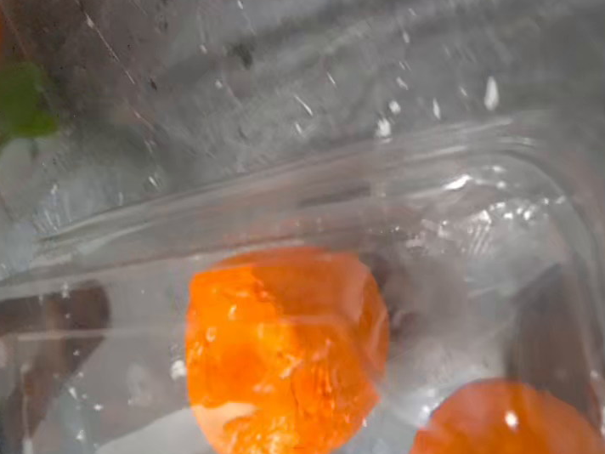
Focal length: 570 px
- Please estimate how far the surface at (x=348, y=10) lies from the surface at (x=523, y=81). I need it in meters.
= 0.058
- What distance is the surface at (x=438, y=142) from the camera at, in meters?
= 0.152
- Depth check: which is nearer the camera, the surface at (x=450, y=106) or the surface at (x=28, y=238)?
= surface at (x=450, y=106)
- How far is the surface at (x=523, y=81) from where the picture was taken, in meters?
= 0.131
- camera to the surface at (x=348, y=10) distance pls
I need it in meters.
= 0.165
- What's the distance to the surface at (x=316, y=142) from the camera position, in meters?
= 0.186
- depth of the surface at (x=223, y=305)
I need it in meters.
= 0.155
